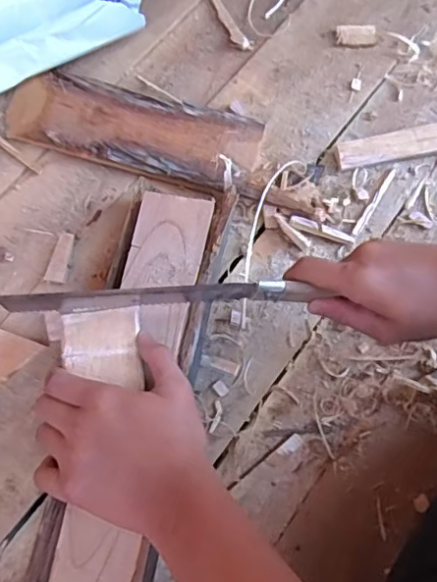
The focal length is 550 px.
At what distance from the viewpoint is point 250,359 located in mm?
483

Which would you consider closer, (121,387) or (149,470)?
(149,470)

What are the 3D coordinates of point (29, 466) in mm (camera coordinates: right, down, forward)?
(-153, 141, 447)

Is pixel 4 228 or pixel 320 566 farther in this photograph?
pixel 4 228

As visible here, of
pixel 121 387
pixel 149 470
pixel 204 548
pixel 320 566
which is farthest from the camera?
pixel 320 566

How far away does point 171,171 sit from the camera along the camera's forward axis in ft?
1.668

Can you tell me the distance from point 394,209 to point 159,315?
0.835ft

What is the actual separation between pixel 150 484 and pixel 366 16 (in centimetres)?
52.2

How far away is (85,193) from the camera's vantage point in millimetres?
515

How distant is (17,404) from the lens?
459 mm

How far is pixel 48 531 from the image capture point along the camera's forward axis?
1.322ft

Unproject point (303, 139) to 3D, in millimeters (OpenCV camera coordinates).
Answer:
(84, -151, 541)

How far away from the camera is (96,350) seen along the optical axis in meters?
0.411

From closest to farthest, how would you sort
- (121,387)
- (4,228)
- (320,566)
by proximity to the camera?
(121,387) < (320,566) < (4,228)

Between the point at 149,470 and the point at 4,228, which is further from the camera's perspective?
the point at 4,228

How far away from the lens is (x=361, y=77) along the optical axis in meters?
0.562

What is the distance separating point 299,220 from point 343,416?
177 millimetres

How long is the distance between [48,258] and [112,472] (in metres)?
0.218

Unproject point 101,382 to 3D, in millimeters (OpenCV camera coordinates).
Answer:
(-83, 64, 390)

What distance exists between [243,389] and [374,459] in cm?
12.3

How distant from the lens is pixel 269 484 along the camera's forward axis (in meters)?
0.461

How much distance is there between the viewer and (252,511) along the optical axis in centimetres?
45.3

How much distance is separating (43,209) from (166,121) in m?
0.144
